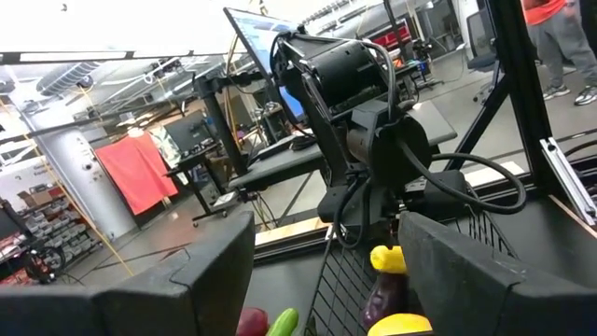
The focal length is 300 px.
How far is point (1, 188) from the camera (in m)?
4.467
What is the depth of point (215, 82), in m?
1.106
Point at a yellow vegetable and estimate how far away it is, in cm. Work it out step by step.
Position in the image: (388, 262)
Edge pixels: (388, 249), (388, 273)
Span in pixels = 273 - 249 = 24 px
Physical span ≈ 3.5 cm
Depth = focal length * physical span / span in pixels = 300 * 3.5 / 24 = 43.8 cm
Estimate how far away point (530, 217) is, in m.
0.507
